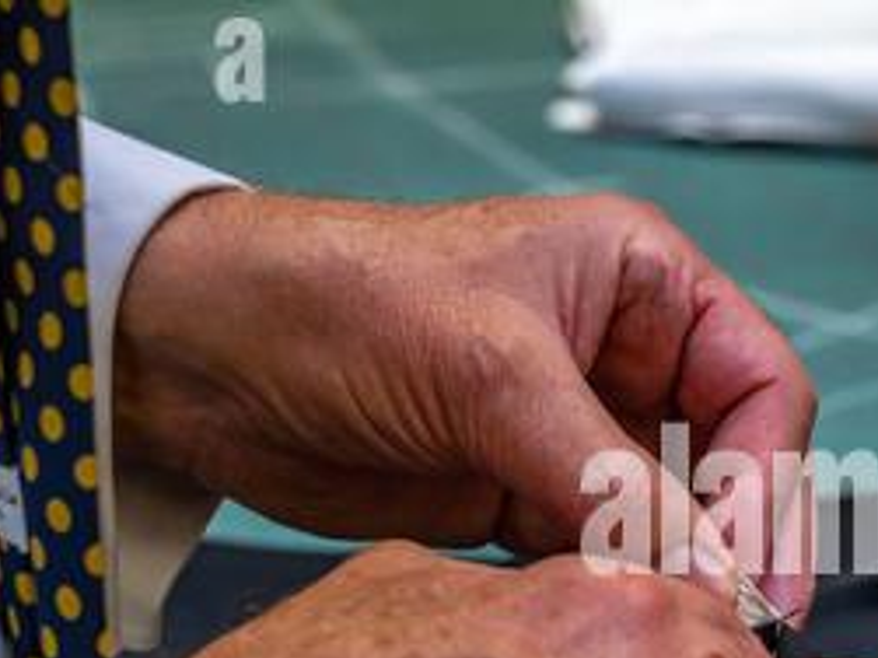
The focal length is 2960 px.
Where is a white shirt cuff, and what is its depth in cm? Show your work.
Position in the image: (145, 491)
Edge pixels: (117, 134), (145, 645)
Span in the image = sqrt((145 - 117)^2 + (645 - 134)^2) = 512 px
Physical span: about 10.9 cm
Distance = focal length * physical span / span in the image = 2960 * 10.9 / 512 = 63.0 cm
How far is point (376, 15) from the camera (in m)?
1.214
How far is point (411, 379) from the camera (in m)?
0.603
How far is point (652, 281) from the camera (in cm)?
62.9
